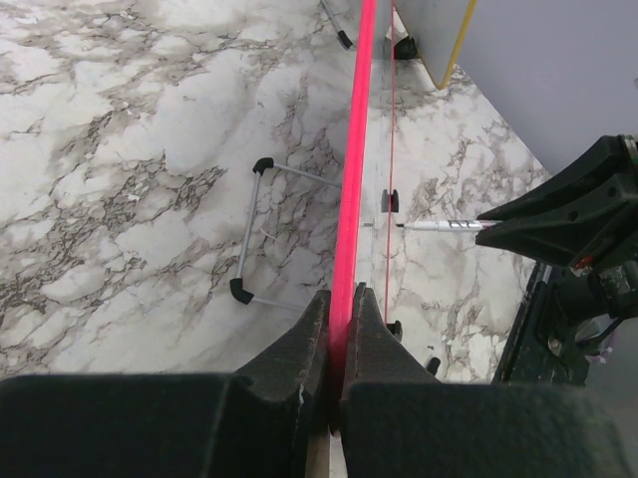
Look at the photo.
Taking 7 inches as the threshold, is the spot at pixel (89,174) beyond it from the camera? True or false? -> True
Can you tell how much farther the camera is from the spot at pixel (550,119) than from the spot at pixel (133,229)? -> Around 16.3 inches, I think.
When you look at this picture and think about how far things are from the camera, which would you say is nearer, the spot at pixel (189,283) or the spot at pixel (297,65)? -> The spot at pixel (189,283), by the look of it.
